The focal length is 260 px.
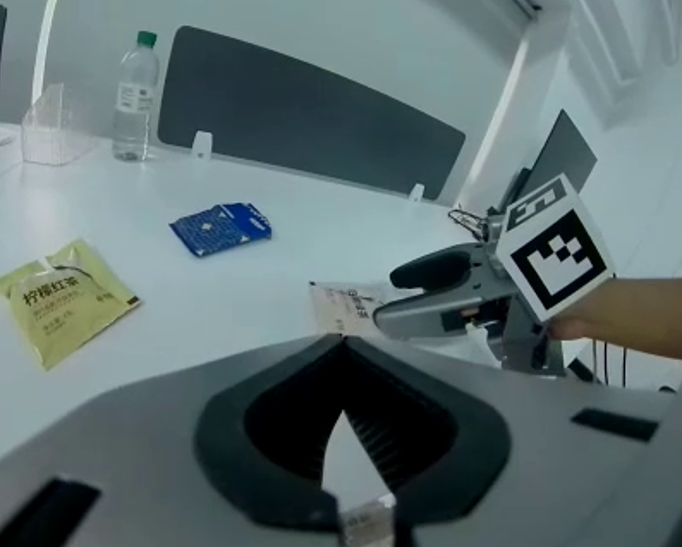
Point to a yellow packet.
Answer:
(60, 301)

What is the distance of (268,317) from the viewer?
0.232 meters

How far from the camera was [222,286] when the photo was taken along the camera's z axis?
9.38 inches

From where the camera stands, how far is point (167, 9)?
0.386 meters

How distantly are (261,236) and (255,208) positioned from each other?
0.189 feet

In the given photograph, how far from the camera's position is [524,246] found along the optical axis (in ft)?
0.486

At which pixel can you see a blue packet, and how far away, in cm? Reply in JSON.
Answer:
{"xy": [219, 229], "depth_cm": 29.0}

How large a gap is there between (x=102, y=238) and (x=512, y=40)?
4.991 ft

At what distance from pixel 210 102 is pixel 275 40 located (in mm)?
373

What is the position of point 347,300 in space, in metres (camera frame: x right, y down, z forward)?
(0.007, 0.029, 0.286)

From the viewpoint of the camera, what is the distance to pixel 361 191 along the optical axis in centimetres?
62.8

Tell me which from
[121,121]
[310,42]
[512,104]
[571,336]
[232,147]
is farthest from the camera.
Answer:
[512,104]

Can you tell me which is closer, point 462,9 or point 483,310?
point 483,310

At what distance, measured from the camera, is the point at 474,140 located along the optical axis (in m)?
1.006

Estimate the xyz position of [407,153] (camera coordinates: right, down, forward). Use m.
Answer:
(0.184, -0.317, 0.636)

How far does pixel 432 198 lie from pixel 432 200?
0.037 ft

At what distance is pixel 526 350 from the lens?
191 millimetres

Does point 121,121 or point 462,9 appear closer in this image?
point 121,121

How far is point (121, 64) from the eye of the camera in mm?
435
